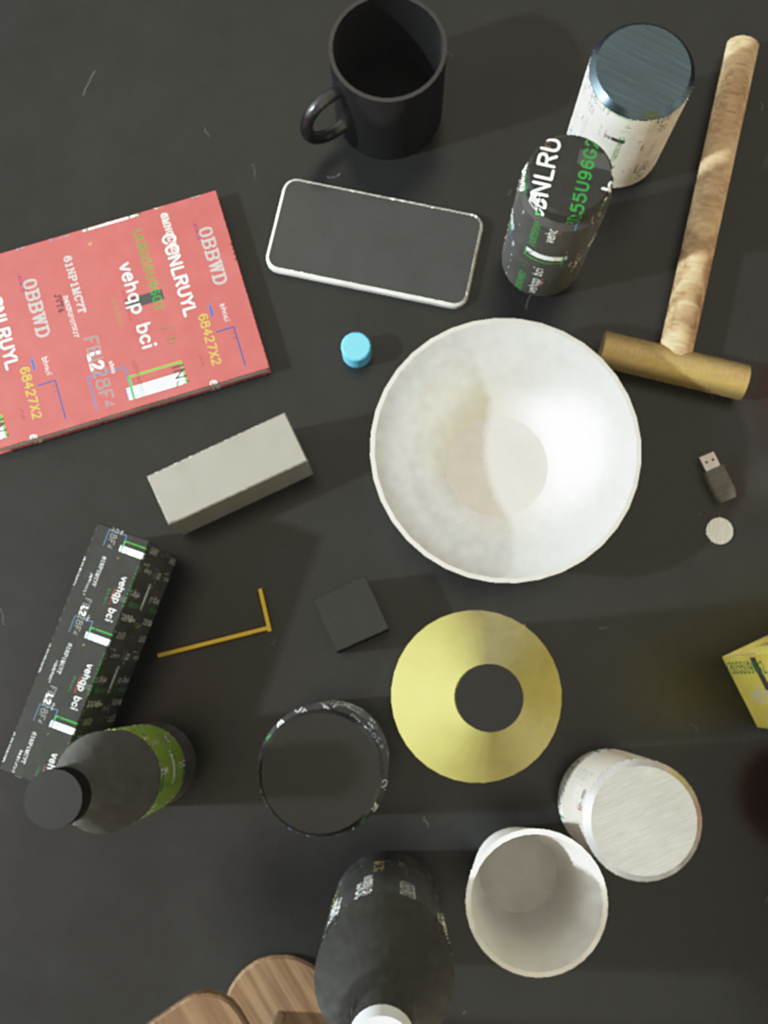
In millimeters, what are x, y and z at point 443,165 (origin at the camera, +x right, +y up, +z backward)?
(47, 276, -840)

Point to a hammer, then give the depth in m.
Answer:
[698, 253], 0.799 m

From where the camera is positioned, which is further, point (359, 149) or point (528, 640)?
point (359, 149)

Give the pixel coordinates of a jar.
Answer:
(556, 214)

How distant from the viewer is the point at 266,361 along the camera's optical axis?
802 millimetres

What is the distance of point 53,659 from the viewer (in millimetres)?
691

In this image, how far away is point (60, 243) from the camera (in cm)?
81.9

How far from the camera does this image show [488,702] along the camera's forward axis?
0.467 m

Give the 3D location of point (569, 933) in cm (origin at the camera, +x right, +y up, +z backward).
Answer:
(11.9, -27.1, -67.8)

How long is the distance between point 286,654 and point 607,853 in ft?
0.881

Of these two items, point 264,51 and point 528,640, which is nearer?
point 528,640

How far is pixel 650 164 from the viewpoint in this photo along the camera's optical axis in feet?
2.658

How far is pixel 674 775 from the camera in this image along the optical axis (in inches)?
25.88

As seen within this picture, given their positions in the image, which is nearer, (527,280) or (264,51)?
(527,280)

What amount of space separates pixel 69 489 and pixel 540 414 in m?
0.362

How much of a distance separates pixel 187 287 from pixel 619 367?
0.335 meters

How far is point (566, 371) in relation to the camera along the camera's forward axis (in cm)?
77.2

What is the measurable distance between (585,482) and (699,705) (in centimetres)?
18.3

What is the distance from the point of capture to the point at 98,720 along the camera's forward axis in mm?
730
